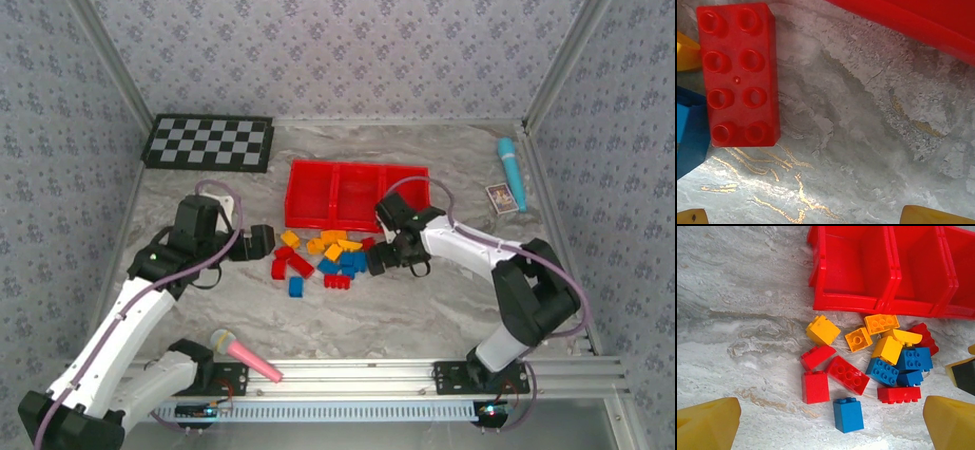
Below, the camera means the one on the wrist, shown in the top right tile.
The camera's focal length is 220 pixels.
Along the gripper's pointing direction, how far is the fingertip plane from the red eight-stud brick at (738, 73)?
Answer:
3.2 cm ahead.
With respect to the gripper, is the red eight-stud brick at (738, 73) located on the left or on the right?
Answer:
Left, as far as I can tell.
